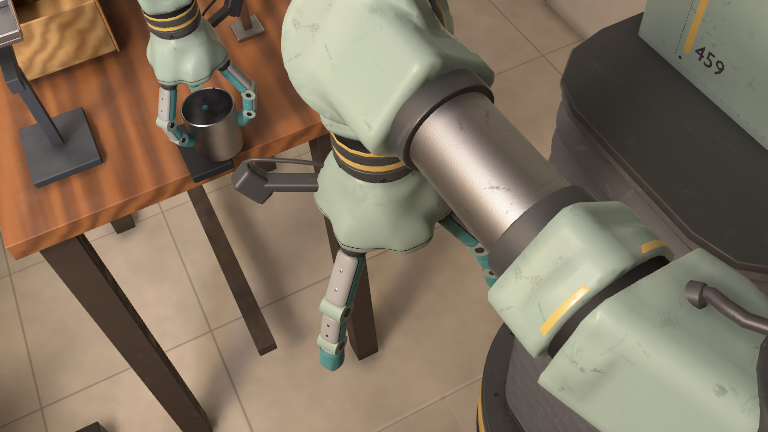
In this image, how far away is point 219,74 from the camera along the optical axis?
1.073m

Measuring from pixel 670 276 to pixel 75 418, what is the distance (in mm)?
1613

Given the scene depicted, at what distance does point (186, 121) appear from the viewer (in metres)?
0.902

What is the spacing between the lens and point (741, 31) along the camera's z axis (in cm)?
61.2

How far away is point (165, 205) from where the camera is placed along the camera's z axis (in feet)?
6.414

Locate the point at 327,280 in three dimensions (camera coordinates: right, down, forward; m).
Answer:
(-0.138, 0.158, 1.791)

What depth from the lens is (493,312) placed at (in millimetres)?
1716

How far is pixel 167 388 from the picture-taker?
1.360 metres

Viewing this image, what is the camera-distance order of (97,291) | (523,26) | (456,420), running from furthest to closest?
(523,26) > (456,420) > (97,291)

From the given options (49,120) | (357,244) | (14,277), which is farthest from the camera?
(14,277)

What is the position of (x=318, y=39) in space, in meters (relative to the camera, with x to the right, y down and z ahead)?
(-0.033, -0.089, 0.369)

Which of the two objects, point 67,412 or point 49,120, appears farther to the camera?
point 67,412

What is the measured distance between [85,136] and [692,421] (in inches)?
36.07

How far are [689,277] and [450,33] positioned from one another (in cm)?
17.1

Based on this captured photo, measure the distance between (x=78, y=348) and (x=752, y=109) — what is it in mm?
1552

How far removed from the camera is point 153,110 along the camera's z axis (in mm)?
1037

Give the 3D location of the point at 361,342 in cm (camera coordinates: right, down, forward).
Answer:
(-4.9, 27.6, 159.7)

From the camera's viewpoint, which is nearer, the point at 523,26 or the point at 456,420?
the point at 456,420

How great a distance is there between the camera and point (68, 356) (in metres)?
1.708

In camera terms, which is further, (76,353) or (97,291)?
(76,353)

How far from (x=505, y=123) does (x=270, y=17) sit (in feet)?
2.893

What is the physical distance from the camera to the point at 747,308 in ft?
0.908

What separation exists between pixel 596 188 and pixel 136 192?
22.68 inches
